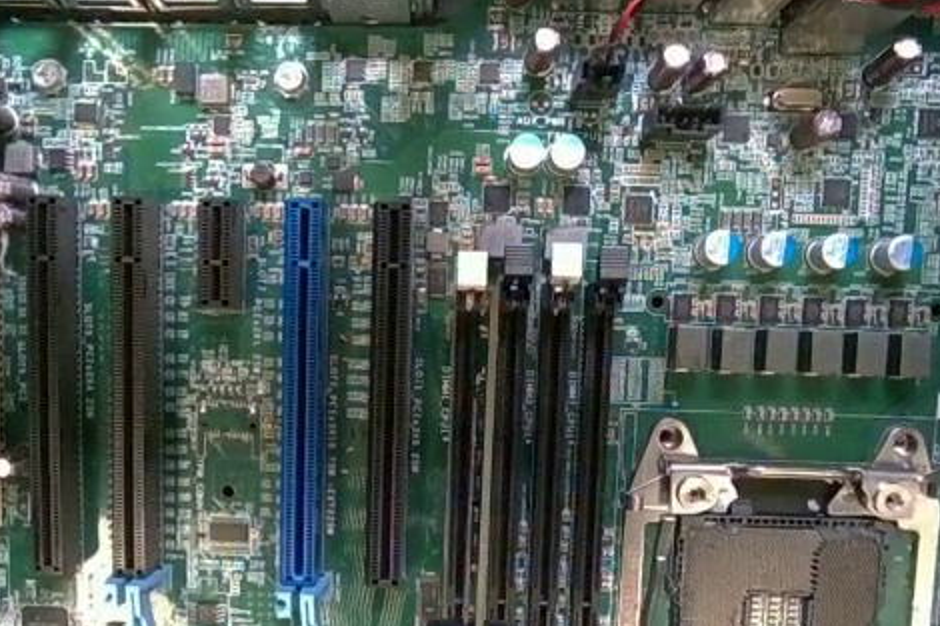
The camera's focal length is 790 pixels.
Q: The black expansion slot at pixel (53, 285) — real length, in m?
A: approximately 0.088 meters
